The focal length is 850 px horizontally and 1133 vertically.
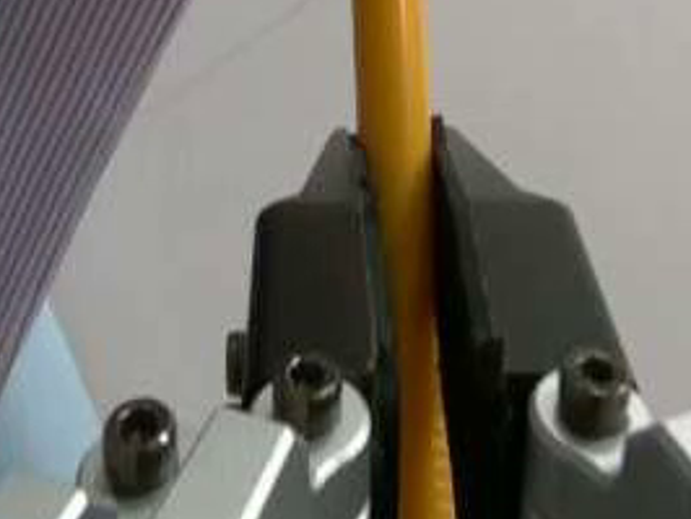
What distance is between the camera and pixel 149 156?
63.6 centimetres

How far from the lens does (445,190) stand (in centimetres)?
12.1

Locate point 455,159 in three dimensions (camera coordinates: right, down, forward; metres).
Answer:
(0.016, -0.011, 0.124)

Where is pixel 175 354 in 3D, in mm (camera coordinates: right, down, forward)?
(-125, 51, 620)

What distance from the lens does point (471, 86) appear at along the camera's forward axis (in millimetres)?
654

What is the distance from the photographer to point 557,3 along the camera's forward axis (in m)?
0.665

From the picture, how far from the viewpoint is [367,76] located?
128 millimetres

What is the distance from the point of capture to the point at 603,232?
0.645 meters

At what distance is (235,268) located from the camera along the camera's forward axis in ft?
2.082

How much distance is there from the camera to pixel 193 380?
626 mm

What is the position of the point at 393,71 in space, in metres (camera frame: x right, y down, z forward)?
(0.007, -0.021, 0.127)

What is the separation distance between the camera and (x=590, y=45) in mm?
663
